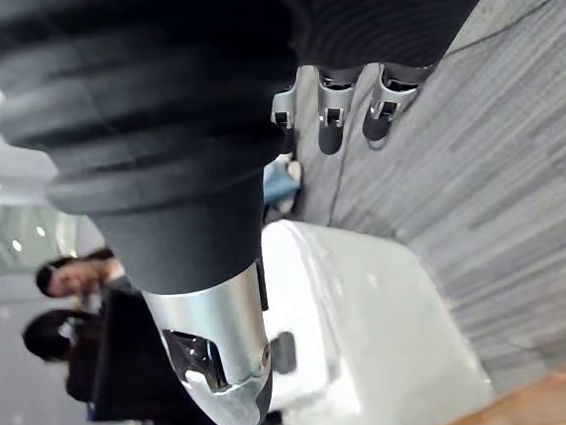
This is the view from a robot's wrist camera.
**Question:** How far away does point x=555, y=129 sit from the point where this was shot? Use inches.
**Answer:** 23.2 inches.

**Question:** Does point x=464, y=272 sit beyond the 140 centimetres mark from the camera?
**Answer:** No.

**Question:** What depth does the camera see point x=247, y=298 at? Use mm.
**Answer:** 74 millimetres.

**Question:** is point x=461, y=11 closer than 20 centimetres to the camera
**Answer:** Yes.

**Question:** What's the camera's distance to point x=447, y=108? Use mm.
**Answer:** 797 millimetres.

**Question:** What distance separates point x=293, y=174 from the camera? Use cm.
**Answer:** 145.9 centimetres.

